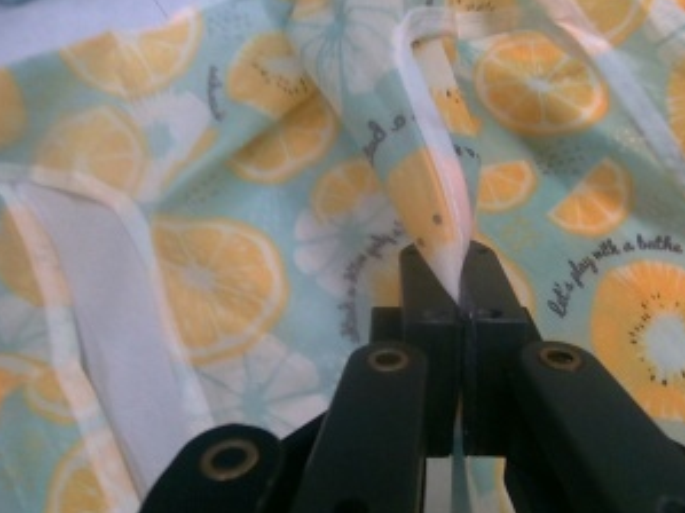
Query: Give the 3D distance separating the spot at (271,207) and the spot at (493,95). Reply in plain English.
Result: Best guess: 3.6 inches.
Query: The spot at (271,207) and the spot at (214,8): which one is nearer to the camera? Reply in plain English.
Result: The spot at (271,207) is in front.
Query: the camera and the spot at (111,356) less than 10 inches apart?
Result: Yes
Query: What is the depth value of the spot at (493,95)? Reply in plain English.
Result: That's 7.0 inches.
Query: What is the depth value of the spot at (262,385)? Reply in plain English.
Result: Close to 5.8 inches.
